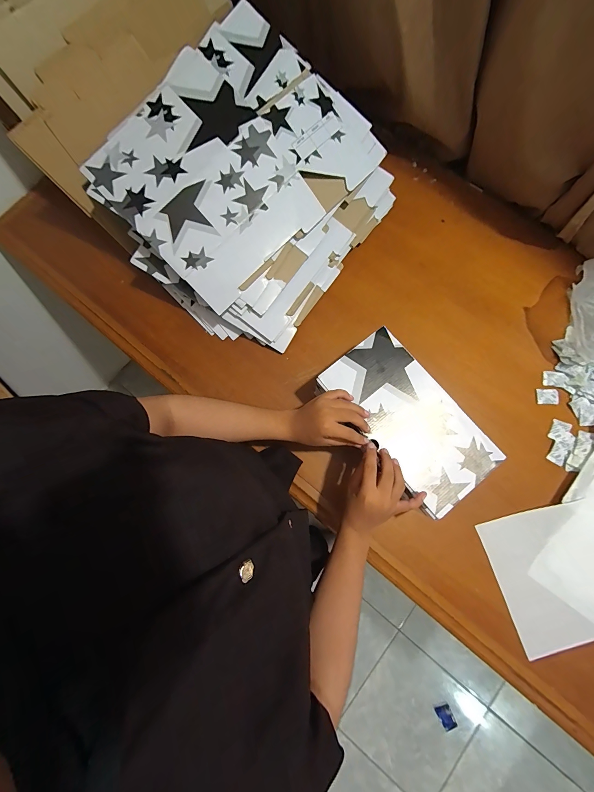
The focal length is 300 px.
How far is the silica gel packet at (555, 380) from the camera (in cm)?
57.5
